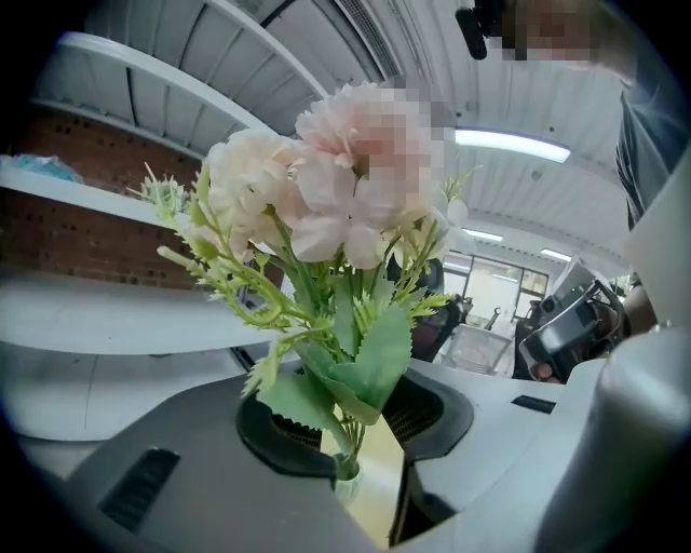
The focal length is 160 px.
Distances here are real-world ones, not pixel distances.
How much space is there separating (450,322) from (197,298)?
4.389ft

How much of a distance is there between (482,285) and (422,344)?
5192mm

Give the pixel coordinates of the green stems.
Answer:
(347, 427)

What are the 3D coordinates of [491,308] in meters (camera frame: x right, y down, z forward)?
(4.298, 0.963, 3.924)

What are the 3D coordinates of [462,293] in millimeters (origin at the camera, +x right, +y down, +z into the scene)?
(3585, 532, 4507)

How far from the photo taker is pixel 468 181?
207.9 centimetres

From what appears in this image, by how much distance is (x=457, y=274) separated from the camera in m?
4.662

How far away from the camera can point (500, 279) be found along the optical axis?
3901 millimetres

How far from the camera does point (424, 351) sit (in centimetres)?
63.8

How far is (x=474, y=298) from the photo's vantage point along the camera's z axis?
4.255m

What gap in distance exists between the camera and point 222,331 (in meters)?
0.605

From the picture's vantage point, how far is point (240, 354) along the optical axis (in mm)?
1108

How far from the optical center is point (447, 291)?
15.645 feet
